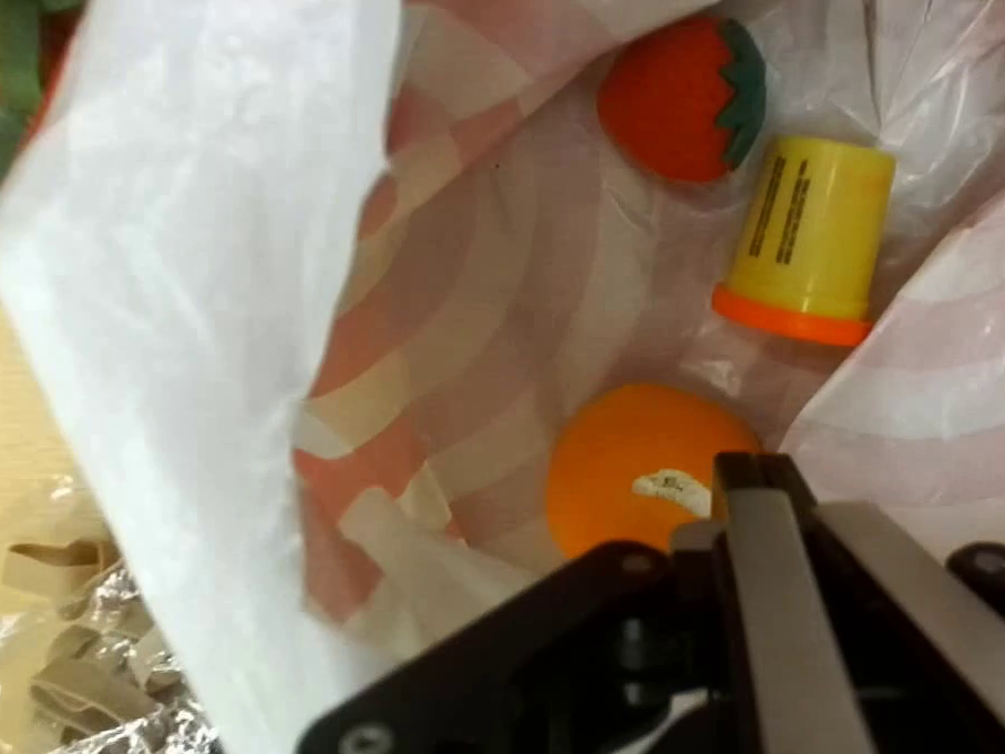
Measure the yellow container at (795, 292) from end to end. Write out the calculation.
Real span ≈ 5.7 cm
Edge pixels: (787, 334), (825, 140)
Apparent span = √((825 - 787)² + (334 - 140)²) = 198 px
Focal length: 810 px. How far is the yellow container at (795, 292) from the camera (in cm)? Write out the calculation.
Depth = focal length · real span / apparent span = 810 · 5.7 / 198 = 23.3 cm
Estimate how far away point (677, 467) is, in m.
0.258
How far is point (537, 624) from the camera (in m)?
0.103
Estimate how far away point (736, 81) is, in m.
0.241
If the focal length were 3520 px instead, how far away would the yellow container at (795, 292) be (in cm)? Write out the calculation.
Depth = focal length · real span / apparent span = 3520 · 5.7 / 198 = 101.3 cm
